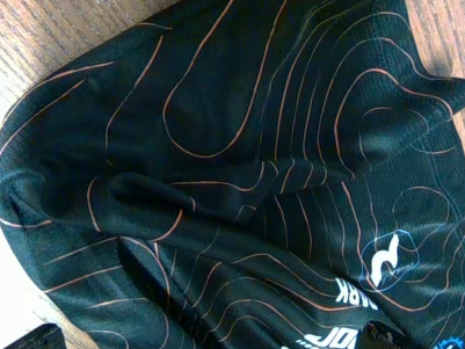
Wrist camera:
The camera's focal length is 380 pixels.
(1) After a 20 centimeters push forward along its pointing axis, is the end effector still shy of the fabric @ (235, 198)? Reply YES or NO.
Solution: NO.
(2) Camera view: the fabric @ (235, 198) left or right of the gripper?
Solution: I'm going with right.
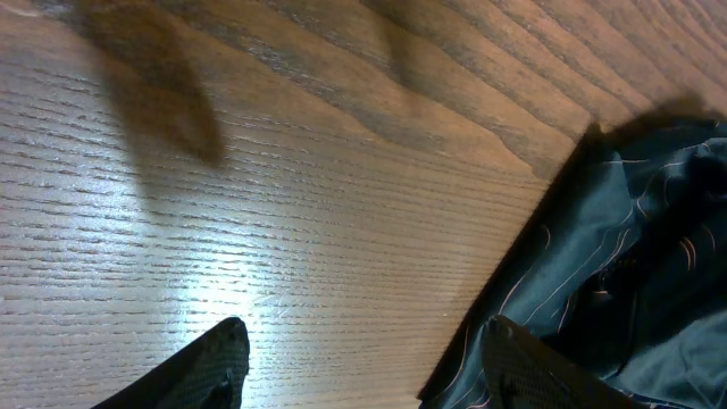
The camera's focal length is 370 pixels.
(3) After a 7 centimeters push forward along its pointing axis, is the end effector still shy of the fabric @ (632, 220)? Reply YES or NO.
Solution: YES.
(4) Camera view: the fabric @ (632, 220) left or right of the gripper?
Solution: I'm going with right.
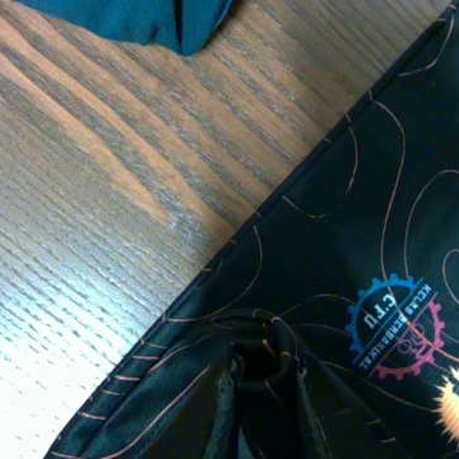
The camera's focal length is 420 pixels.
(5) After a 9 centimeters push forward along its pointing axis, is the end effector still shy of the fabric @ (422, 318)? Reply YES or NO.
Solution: NO.
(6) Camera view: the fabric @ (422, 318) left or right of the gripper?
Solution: I'm going with right.
